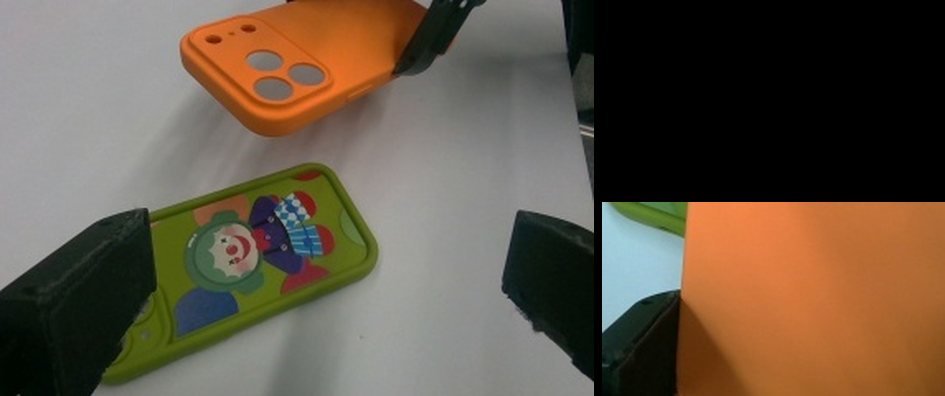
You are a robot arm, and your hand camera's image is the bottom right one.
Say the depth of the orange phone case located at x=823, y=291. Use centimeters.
Roughly 8.0 cm
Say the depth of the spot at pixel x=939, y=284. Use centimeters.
Roughly 7.9 cm
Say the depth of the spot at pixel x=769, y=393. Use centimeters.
Roughly 8.1 cm
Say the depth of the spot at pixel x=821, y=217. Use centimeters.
Roughly 8.0 cm
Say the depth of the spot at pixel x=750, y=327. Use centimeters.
Roughly 8.2 cm
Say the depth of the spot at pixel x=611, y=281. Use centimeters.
Roughly 16.7 cm
